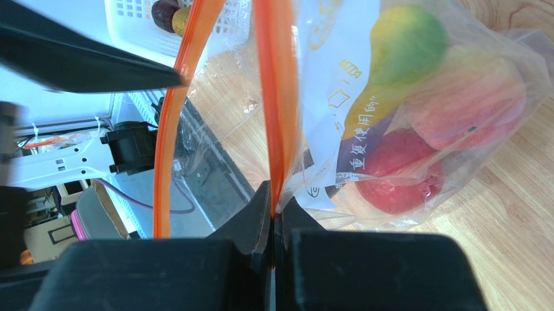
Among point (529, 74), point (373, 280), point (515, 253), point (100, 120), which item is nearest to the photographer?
point (373, 280)

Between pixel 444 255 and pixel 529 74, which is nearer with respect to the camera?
pixel 444 255

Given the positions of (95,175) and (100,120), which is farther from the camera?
(100,120)

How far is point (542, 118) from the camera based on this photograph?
22.0 cm

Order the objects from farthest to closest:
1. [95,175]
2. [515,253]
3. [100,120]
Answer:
[100,120], [95,175], [515,253]

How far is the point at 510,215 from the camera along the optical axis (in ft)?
0.811

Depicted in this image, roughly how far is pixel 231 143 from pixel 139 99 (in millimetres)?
321

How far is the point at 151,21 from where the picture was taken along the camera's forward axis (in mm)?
473

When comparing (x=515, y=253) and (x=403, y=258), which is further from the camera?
(x=515, y=253)

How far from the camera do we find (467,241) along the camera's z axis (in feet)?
0.901

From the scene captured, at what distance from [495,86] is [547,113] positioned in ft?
0.137

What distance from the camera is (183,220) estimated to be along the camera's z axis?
646mm

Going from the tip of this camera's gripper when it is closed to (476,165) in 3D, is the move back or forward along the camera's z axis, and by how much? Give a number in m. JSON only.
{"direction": "forward", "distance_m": 0.105}

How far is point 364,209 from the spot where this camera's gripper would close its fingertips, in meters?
0.215

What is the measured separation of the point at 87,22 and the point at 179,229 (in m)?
0.498

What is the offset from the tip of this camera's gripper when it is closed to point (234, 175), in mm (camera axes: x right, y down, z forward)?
(-67, 20, 344)

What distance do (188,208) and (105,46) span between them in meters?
0.536

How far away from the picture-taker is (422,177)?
10.72 inches

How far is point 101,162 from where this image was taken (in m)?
0.426

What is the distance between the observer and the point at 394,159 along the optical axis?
0.877 feet

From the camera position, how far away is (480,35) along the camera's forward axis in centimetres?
23.0

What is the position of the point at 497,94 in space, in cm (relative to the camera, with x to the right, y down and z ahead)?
(18.3, -4.9, 22.6)

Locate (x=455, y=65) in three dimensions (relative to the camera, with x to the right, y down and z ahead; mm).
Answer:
(155, -76, 235)

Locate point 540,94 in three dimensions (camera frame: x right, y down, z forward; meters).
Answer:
(0.209, -0.047, 0.216)

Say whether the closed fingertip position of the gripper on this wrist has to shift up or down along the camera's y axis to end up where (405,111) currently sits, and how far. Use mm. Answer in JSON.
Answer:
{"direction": "up", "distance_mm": 58}

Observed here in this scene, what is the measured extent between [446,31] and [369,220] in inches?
8.33

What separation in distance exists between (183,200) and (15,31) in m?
0.552
